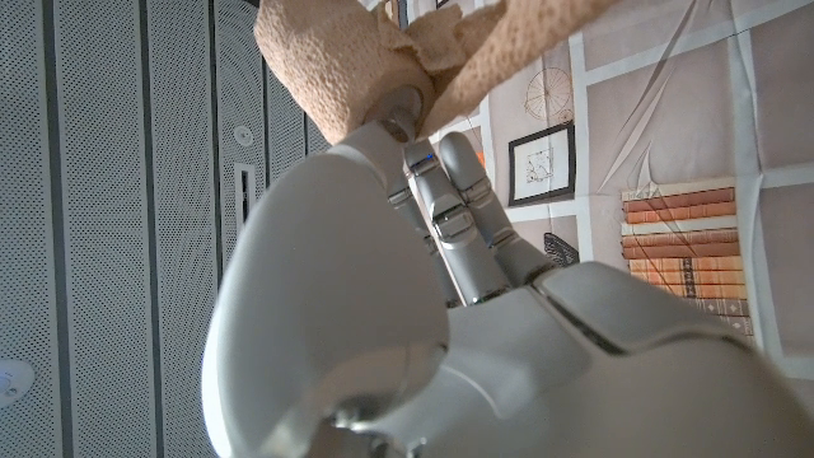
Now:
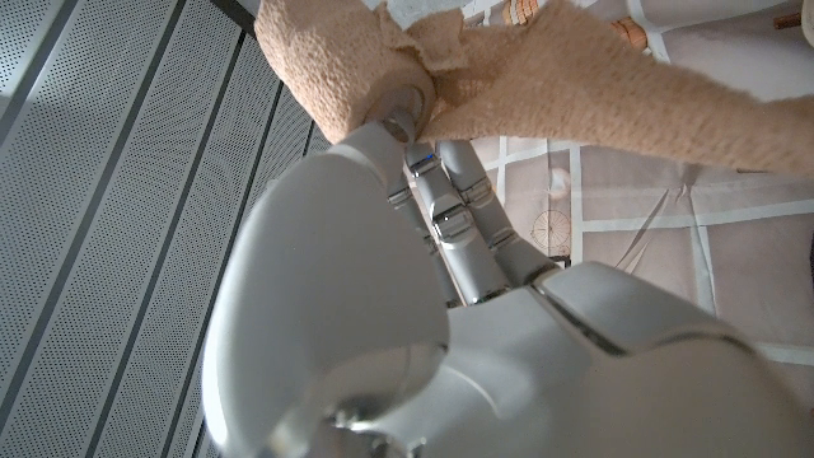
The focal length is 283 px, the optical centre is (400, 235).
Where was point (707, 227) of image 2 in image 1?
[751, 30]
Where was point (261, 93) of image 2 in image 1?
[191, 25]
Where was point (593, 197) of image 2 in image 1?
[597, 36]
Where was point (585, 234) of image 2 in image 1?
[589, 89]
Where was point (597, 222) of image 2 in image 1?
[602, 68]
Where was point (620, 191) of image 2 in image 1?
[632, 16]
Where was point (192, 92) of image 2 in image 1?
[109, 44]
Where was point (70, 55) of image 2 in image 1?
out of view
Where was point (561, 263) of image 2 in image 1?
[563, 133]
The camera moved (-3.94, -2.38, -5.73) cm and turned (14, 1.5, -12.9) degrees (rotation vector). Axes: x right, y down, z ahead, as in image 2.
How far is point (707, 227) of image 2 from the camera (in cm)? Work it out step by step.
In image 1: (751, 30)
Lens distortion: small, but non-square pixels can throw off triangulation
Depth ≈ 41.2 cm
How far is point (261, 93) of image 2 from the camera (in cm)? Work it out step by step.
In image 1: (191, 25)
Lens distortion: small, but non-square pixels can throw off triangulation
Depth ≈ 123.8 cm
